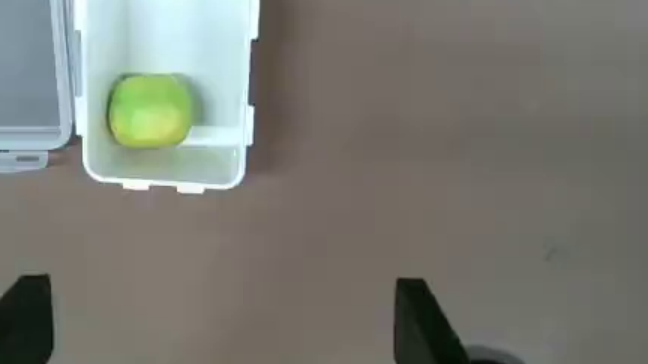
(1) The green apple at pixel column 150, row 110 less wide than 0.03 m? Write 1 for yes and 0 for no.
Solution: 0
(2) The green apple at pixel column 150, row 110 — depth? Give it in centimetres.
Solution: 54.0 cm
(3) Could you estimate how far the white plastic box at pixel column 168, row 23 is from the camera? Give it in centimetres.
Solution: 60.2 cm
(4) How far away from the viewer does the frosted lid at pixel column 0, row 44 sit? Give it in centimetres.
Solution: 61.6 cm
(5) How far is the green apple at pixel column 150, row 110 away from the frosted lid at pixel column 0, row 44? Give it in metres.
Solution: 0.202 m
